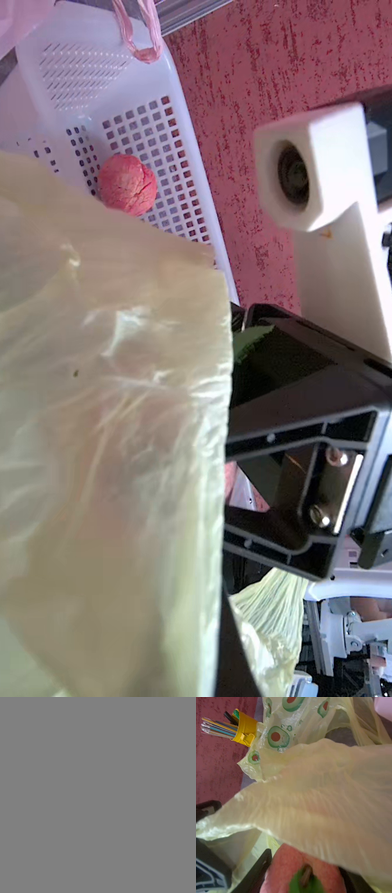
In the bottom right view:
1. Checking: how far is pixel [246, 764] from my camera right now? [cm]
38.8cm, roughly.
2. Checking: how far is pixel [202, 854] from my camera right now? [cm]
Its depth is about 8.9cm.
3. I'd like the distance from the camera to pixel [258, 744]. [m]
Close to 0.349m.
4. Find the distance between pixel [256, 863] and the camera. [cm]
Somewhere near 7.6cm.
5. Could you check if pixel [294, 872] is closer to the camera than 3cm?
no
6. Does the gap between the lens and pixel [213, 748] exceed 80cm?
no
